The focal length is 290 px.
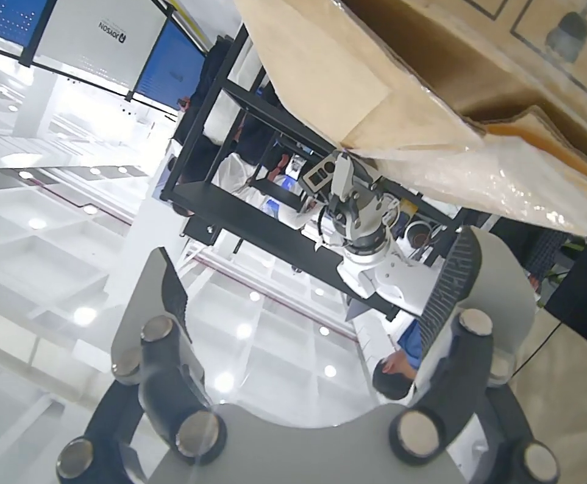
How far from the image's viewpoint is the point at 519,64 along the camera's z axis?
73 millimetres

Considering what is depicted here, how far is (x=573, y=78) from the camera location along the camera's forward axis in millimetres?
72

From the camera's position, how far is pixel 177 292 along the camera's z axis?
0.355ft

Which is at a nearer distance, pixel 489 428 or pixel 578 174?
pixel 489 428

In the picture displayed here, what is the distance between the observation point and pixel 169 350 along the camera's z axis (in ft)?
0.257

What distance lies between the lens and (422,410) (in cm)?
6.0

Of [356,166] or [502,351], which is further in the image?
[356,166]

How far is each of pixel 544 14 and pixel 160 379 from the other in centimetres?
14.3

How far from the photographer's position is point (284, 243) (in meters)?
0.906

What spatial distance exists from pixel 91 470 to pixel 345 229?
13.11 inches

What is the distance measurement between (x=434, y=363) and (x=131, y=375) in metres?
0.076

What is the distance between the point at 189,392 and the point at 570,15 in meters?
0.145

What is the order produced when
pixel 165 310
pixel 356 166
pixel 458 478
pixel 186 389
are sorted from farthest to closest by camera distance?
pixel 356 166 → pixel 165 310 → pixel 186 389 → pixel 458 478

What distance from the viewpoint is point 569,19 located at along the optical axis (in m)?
0.068

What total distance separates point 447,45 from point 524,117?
0.033 m

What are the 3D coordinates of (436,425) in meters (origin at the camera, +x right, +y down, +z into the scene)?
(0.028, 0.037, 0.058)

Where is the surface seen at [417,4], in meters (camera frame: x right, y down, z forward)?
(0.034, -0.067, 0.072)

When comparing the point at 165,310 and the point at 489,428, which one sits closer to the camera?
the point at 489,428

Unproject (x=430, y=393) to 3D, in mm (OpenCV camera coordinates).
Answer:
(29, 33, 62)

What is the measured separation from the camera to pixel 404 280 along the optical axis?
46.2 centimetres

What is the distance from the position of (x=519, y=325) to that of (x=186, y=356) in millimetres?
89

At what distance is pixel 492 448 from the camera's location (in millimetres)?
63

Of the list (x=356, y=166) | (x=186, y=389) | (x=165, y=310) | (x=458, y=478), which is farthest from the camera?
(x=356, y=166)
